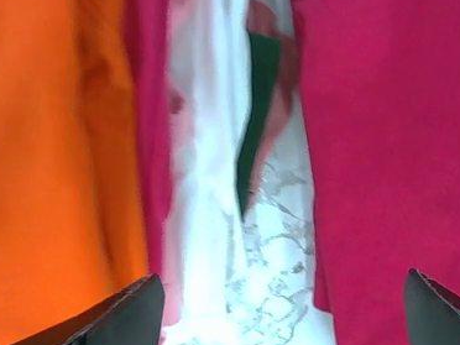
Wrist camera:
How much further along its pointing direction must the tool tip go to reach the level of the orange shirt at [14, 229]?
0.023 metres
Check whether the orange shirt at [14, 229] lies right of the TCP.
No
